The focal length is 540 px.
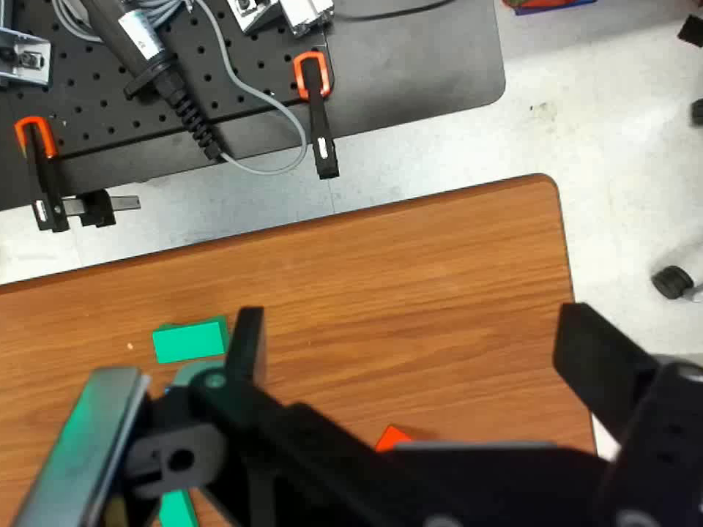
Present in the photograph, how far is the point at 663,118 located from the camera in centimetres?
119.8

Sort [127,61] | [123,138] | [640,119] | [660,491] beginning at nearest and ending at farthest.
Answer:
1. [660,491]
2. [127,61]
3. [123,138]
4. [640,119]

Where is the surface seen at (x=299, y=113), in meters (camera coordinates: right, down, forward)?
(-0.049, -0.140, 0.502)

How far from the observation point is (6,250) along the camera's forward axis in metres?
1.228

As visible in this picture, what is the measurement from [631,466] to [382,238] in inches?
15.81

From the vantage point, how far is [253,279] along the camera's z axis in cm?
48.8

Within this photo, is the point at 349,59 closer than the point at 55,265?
Yes

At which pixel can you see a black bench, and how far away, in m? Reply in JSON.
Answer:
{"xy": [411, 66], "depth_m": 0.485}

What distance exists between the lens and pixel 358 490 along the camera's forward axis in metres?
0.075

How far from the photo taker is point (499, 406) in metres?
0.508

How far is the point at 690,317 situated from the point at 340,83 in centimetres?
113.3

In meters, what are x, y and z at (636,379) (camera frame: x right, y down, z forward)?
(0.067, 0.027, 0.130)

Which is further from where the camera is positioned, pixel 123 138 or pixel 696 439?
pixel 123 138

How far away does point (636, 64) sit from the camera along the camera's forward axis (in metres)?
1.178

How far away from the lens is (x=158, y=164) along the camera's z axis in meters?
0.519

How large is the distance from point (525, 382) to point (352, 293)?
0.590 feet

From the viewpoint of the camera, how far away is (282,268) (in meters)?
0.487

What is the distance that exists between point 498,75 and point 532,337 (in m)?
0.238
